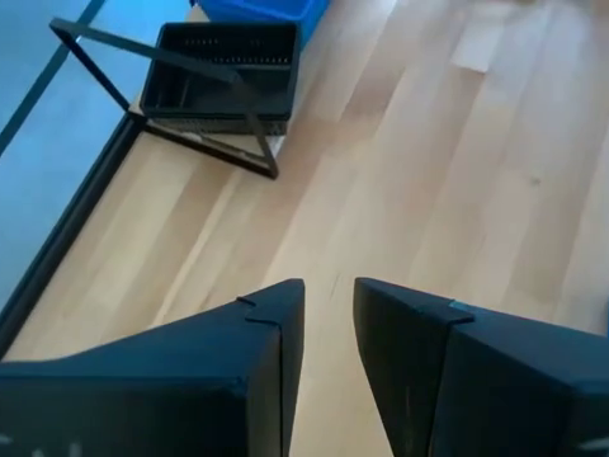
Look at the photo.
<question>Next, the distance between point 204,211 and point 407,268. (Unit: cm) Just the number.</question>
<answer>24.2</answer>
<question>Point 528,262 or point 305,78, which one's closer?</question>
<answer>point 528,262</answer>
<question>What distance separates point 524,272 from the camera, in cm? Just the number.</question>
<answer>43.0</answer>
